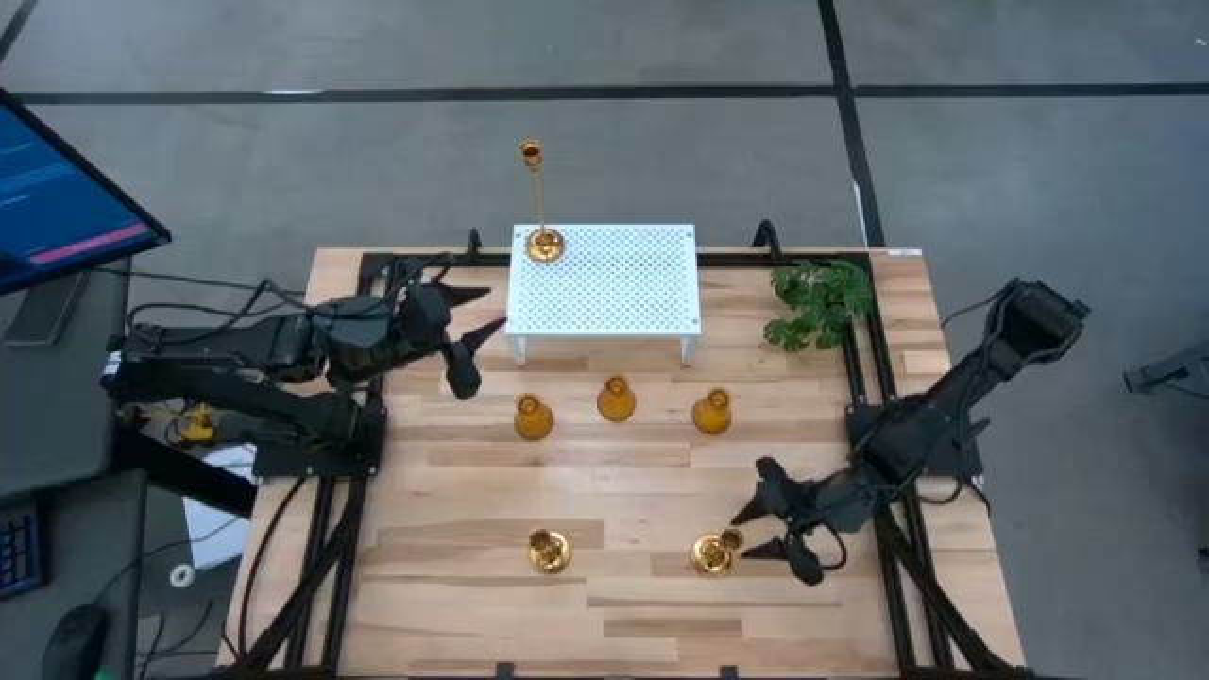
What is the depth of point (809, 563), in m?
0.78
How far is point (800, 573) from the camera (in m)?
0.78
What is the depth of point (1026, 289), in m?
0.73
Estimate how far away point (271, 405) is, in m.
0.87
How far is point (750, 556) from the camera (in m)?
0.86
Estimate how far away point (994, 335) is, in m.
0.71
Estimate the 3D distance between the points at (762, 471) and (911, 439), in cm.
21.2
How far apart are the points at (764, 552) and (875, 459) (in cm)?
19.9
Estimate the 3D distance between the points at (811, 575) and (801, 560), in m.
0.02
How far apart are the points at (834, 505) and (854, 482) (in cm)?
3.8
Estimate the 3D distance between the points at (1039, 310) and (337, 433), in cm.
95.3
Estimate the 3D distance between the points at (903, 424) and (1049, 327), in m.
0.20
